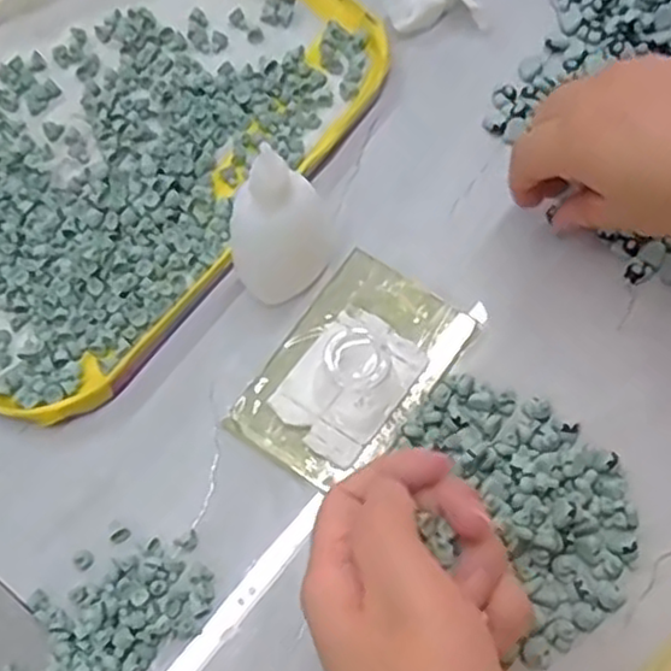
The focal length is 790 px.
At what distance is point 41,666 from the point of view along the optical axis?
307mm

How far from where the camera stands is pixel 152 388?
1.176 ft

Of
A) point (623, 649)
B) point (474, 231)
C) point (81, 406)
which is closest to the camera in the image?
point (623, 649)

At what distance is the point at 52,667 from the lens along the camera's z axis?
1.000 feet

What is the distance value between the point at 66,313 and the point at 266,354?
0.09m

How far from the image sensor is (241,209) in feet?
1.08

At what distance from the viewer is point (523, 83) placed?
424mm

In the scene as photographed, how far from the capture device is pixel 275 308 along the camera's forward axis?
374 millimetres

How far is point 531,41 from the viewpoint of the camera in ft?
1.43

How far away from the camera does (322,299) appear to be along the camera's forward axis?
1.233ft

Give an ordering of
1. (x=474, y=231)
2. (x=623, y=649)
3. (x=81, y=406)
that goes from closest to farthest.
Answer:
1. (x=623, y=649)
2. (x=81, y=406)
3. (x=474, y=231)

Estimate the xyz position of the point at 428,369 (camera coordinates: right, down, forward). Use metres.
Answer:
(0.042, 0.016, 0.356)

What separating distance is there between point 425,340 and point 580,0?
0.22 m

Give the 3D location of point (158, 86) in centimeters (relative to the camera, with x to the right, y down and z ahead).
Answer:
(-9.0, -12.5, 41.7)

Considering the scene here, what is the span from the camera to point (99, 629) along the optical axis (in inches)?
12.16

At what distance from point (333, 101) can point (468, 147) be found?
7.3 centimetres

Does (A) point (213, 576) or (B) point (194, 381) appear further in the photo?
(B) point (194, 381)

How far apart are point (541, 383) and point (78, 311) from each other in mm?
216

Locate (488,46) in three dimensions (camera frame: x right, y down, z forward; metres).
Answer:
(0.082, -0.153, 0.439)

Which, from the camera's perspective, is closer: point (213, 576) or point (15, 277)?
point (213, 576)

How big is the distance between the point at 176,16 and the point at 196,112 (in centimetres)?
6.3

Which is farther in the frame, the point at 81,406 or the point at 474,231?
the point at 474,231

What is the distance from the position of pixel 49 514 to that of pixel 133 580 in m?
0.05
